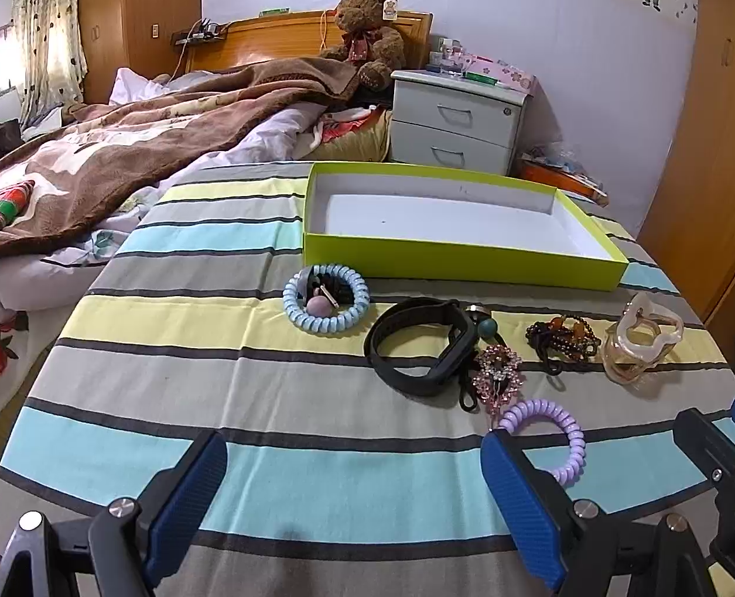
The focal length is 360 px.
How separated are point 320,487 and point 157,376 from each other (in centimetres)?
11.2

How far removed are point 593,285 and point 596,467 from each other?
17.6 cm

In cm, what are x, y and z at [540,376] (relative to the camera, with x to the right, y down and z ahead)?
(10.6, 4.5, 19.8)

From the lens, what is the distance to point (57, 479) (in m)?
0.12

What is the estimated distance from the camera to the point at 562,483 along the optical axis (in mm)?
140

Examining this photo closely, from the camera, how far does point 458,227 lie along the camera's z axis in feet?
1.05

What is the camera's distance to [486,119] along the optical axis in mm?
922

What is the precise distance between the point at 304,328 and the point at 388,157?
104.7 centimetres

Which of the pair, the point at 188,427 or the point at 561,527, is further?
the point at 188,427

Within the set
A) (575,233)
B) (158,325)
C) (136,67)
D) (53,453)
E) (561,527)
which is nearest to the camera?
(561,527)

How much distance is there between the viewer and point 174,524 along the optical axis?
64mm

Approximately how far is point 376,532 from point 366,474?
28mm

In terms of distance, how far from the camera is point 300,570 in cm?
10.9

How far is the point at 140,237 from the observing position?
284 millimetres

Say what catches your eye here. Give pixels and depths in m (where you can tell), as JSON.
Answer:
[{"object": "brown blanket", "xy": [65, 178], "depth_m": 0.580}, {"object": "empty lime-green box", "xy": [451, 269], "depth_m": 0.254}, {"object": "purple spiral tie", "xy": [571, 436]}, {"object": "blue spiral hair tie", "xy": [325, 326]}, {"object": "striped cloth", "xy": [299, 377], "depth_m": 0.184}, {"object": "beaded bracelet", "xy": [563, 339]}]

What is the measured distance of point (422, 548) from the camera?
12.1 centimetres

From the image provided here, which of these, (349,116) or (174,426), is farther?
(349,116)

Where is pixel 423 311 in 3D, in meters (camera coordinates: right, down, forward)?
(0.033, 0.008, 0.214)
